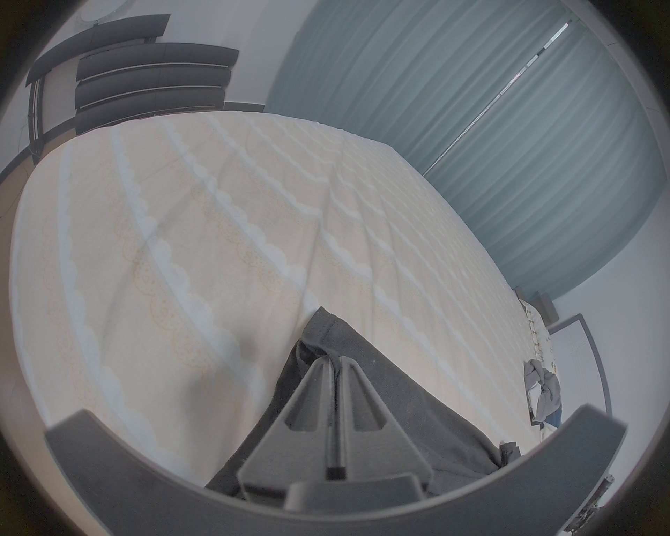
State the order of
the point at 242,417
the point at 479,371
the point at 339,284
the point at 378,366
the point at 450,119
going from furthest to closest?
1. the point at 450,119
2. the point at 479,371
3. the point at 339,284
4. the point at 378,366
5. the point at 242,417

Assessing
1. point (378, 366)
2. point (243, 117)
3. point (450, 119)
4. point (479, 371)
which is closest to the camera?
point (378, 366)

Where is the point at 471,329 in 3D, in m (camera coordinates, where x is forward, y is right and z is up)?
(0.283, 0.262, -0.118)

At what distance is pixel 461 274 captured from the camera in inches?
15.67

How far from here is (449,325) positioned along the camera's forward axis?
24.8 cm

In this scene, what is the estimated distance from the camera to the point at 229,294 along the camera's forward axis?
119 millimetres

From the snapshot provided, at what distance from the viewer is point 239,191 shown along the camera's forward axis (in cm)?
17.6

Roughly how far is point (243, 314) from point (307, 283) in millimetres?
62

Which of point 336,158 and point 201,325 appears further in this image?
point 336,158

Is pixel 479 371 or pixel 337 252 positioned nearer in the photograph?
pixel 337 252

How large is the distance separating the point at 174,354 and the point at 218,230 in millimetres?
104

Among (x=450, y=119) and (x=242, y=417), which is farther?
(x=450, y=119)

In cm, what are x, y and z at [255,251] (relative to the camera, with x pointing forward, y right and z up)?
(15.0, -6.8, 1.5)

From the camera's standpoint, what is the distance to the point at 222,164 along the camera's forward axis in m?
0.183

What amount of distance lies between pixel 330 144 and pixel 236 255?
1.342 ft

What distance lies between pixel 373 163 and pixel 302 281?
51.3cm

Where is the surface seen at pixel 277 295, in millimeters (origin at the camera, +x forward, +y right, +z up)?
(138, -44, -21)

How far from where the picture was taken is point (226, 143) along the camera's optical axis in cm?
20.6

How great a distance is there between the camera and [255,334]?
11.4cm

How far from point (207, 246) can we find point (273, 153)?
20.7 cm

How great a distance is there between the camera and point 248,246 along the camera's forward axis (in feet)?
0.487

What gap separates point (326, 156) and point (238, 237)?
28.8 centimetres

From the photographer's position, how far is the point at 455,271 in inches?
15.00
